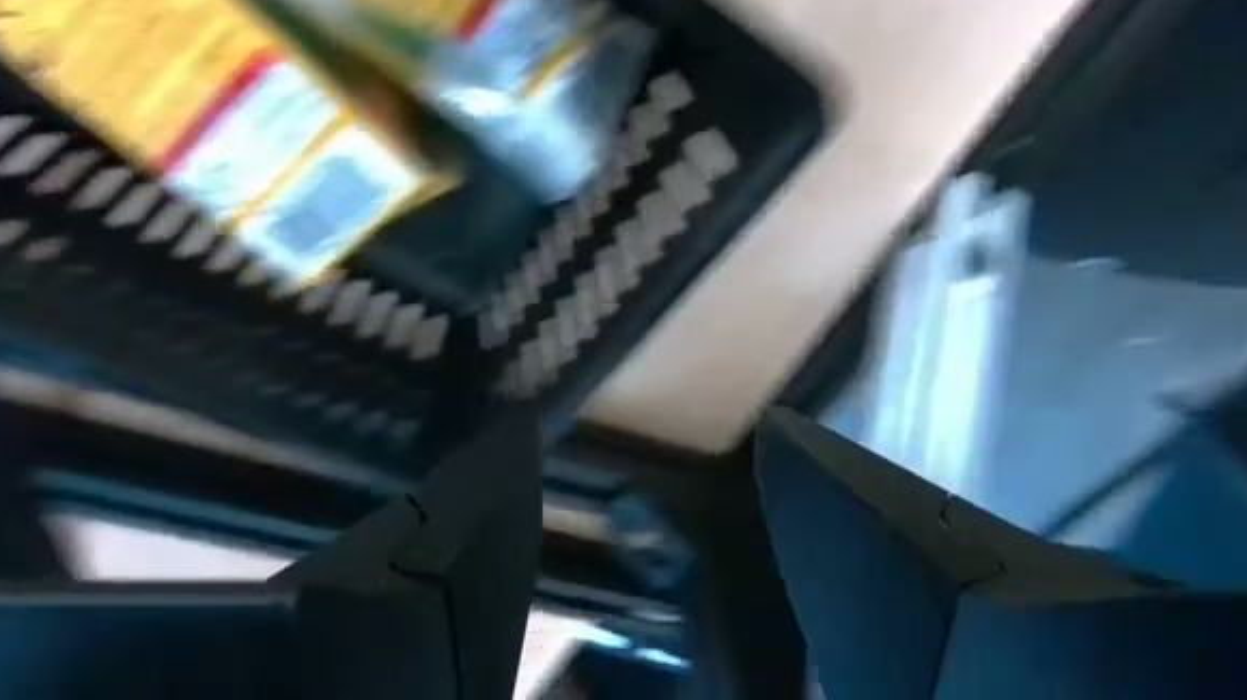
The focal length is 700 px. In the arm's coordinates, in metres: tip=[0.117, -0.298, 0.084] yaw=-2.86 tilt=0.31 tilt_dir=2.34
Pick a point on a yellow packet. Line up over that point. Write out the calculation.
Yellow packet: at (95, 7)
Where the gripper would land: (611, 328)
Gap right in the picture ~ -0.078 m
Gap up in the picture ~ 0.057 m
Picture right, in the arm's axes = (cos(yaw), sin(yaw)) = (cos(-2.86), sin(-2.86)) = (-0.961, -0.278)
Picture up, in the arm's axes = (-sin(yaw), cos(yaw)) = (0.278, -0.961)
Move = gap right * picture right + gap up * picture up = -0.078 * (-0.961, -0.278) + 0.057 * (0.278, -0.961) = (0.091, -0.033) m
Target = tip + move = (0.117, -0.298) + (0.091, -0.033) = (0.208, -0.331) m
Distance to move = sqrt(0.091**2 + (-0.033)**2) = 0.097 m
Lined up to begin with (within 0.02 m)? 0.097 >= 0.02, so no
